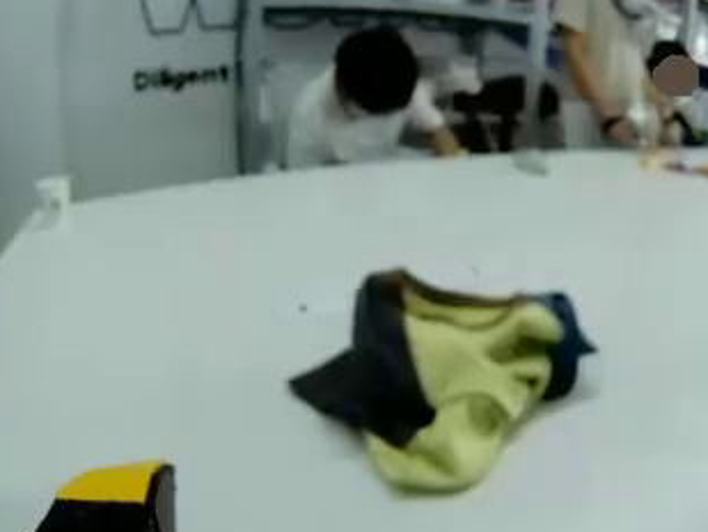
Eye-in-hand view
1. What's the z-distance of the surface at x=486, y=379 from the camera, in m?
0.353 m from the camera.
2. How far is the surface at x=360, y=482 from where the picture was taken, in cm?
It's about 32.0 cm away.
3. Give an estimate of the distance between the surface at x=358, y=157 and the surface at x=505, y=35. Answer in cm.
That's roughly 216.0 cm.
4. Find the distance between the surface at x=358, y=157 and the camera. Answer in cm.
Somewhere near 135.1 cm.
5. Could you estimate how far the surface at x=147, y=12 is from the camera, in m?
Approximately 2.164 m.
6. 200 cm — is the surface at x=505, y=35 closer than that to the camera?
no
